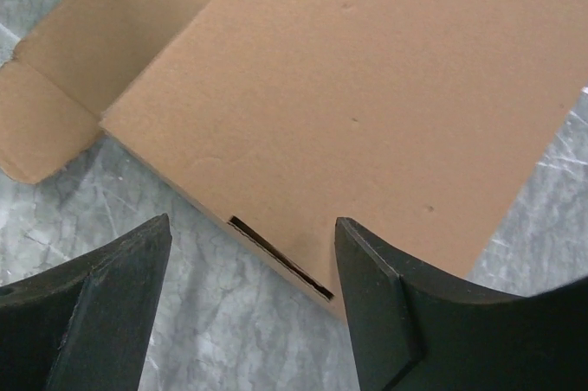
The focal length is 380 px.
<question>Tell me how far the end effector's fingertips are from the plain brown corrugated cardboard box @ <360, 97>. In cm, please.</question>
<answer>The straight-line distance between the gripper tips and the plain brown corrugated cardboard box @ <360, 97> is 7.6 cm.</answer>
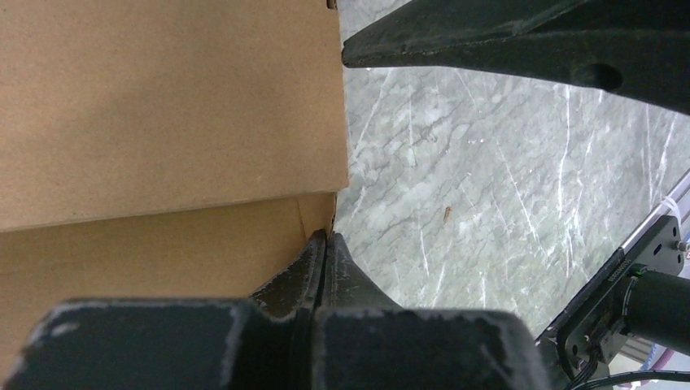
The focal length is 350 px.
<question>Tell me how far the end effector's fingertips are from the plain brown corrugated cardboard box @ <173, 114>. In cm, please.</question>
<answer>The straight-line distance between the gripper tips and the plain brown corrugated cardboard box is 7.8 cm.</answer>
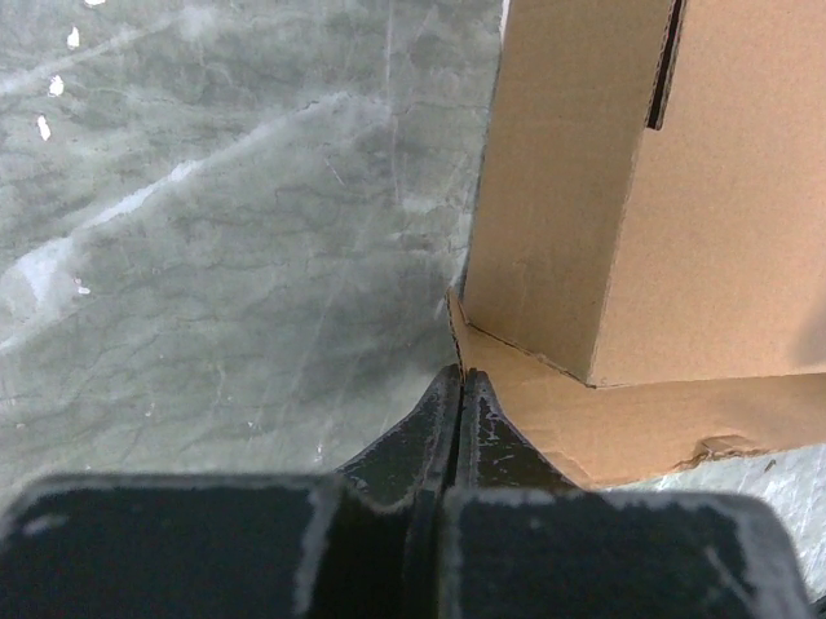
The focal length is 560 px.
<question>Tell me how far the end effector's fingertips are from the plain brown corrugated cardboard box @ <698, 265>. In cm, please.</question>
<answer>The straight-line distance between the gripper tips and the plain brown corrugated cardboard box is 6.7 cm.</answer>
